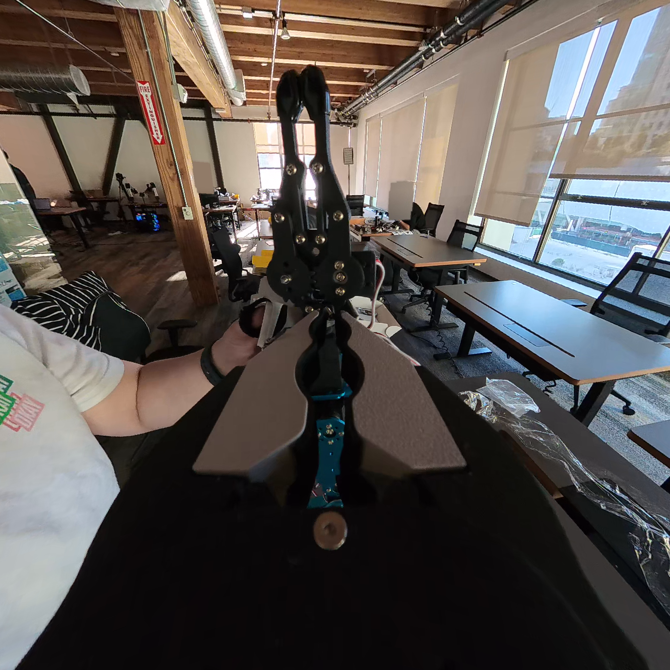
Which is further into the scene, the spot at pixel [668, 404] or the spot at pixel [22, 481]?
=> the spot at pixel [668, 404]
Under 130 cm from the camera, the spot at pixel [56, 278]? (Y/N)
=> N
Depth to the spot at pixel [544, 135], please.
=> 346 cm
Could you check if the spot at pixel [68, 566] is closer to the camera than 70 cm? (Y/N)
=> Y
What's the z-distance of the spot at pixel [494, 153] from the camera?
=> 413 cm
Find the depth of the spot at pixel [524, 395].
=> 59 cm
